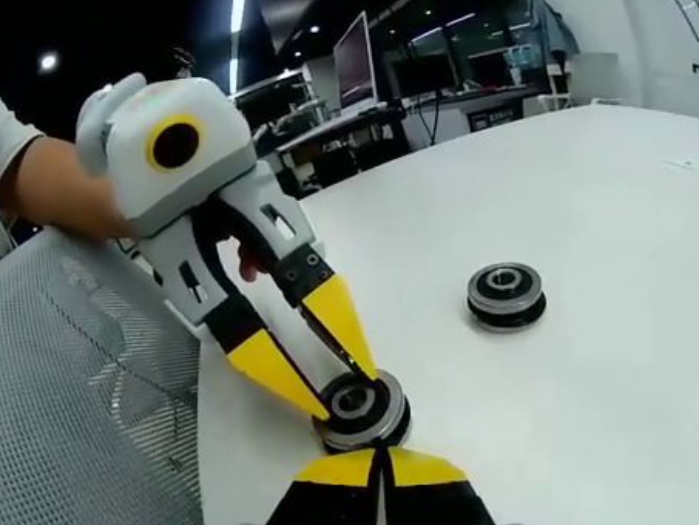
Looking through the camera, the spot at (x=488, y=27) is about 278.2 centimetres away.
Checking the spot at (x=401, y=403) against the spot at (x=337, y=133), the one with less depth is the spot at (x=401, y=403).
Measured from the camera, the spot at (x=594, y=161) is 32.3 centimetres away.
Between the spot at (x=374, y=416) and the spot at (x=426, y=47), the one lying at greater depth is the spot at (x=426, y=47).
A straight line from the spot at (x=579, y=468) to the spot at (x=488, y=27) would be 416.8 centimetres long.
By my estimate, the spot at (x=579, y=468) is 7.8 centimetres from the camera.
The vector from the spot at (x=426, y=47) to the spot at (x=401, y=403) has a length of 460.9 centimetres.
The estimated distance from the spot at (x=374, y=416) to the spot at (x=337, y=133) is 72.5 centimetres.
